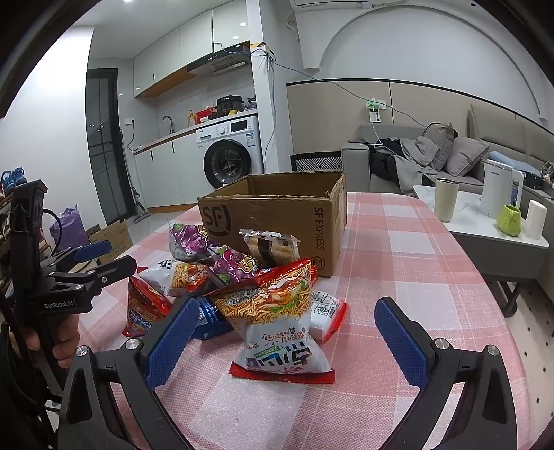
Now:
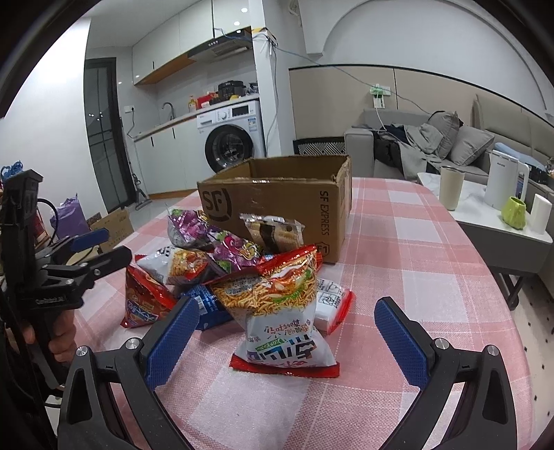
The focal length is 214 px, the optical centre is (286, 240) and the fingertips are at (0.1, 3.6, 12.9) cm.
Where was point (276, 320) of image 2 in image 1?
[273, 328]
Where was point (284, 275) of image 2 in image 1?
[281, 286]
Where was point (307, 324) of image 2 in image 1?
[303, 332]
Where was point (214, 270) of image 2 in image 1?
[214, 282]
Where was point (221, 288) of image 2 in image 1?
[221, 298]
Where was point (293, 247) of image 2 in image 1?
[289, 261]
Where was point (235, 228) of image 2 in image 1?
[234, 243]
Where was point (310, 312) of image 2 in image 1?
[305, 320]
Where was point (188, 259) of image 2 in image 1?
[189, 272]
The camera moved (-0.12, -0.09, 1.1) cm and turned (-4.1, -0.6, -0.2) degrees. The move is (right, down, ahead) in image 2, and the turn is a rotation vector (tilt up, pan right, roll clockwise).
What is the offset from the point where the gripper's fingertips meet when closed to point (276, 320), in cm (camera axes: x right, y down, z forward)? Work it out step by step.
In image 1: (273, 328)
Lens distortion: too large to triangulate
Estimated depth ≈ 12.3 cm
Right of the camera ≈ -0.6 cm
Down from the camera ≈ 4.8 cm
Offset = (right, down, depth) - fingertips = (-0.6, 4.8, 12.3) - (0.1, 3.6, 12.9) = (-0.7, 1.2, -0.6) cm
Between the fingers? yes
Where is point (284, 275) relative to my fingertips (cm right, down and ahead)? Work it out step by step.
In image 1: (281, 286)
Lens distortion: small
Without the rotation = (281, 286) rotated by (4.1, 0.6, 0.2) degrees = (283, 270)
Shift in y = 270 - 275 = -5 px, too small to triangulate
Estimated depth ≈ 13.0 cm
Right of the camera = (x - centre x) * depth / focal length = (284 - 286) * 13.0 / 214 = -0.1 cm
Down from the camera = (y - centre y) * depth / focal length = (275 - 240) * 13.0 / 214 = 2.1 cm
Offset = (right, down, depth) - fingertips = (-0.1, 2.1, 13.0) - (0.1, 3.6, 12.9) = (-0.2, -1.5, 0.1) cm
Between the fingers? maybe
